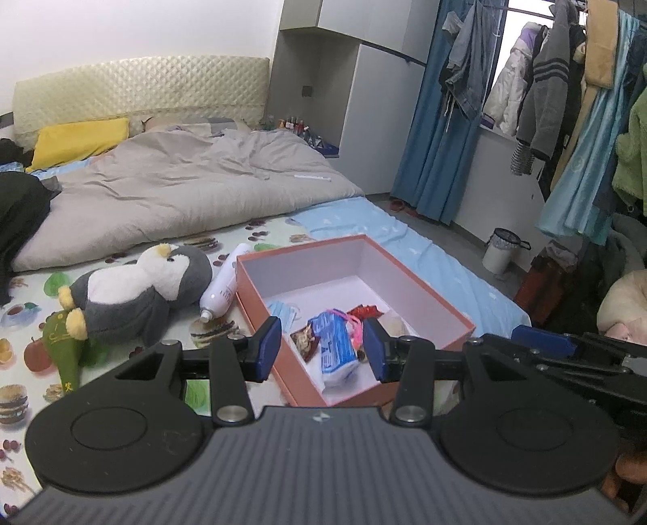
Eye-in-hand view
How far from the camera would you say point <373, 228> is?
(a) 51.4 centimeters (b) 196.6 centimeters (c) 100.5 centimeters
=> c
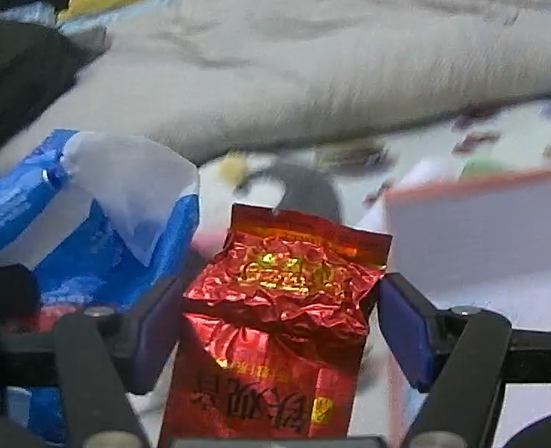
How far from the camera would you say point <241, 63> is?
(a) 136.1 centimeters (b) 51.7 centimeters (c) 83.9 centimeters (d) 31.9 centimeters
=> c
